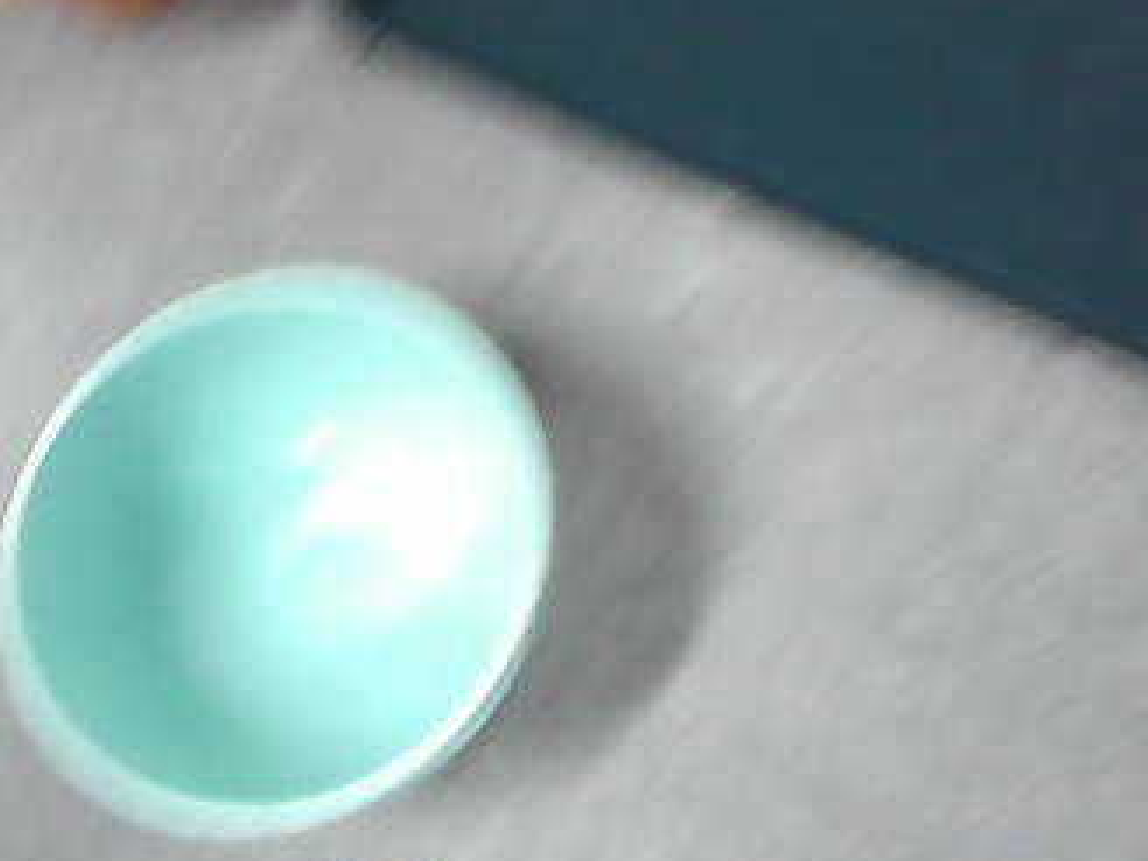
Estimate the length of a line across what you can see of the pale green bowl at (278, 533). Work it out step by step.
True size: about 12.3 cm
Edge pixels: (273, 271), (273, 831)
Size in pixels = 831 - 271 = 560 px
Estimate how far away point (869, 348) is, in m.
0.353
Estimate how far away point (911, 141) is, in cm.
36.1
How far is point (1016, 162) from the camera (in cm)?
35.1
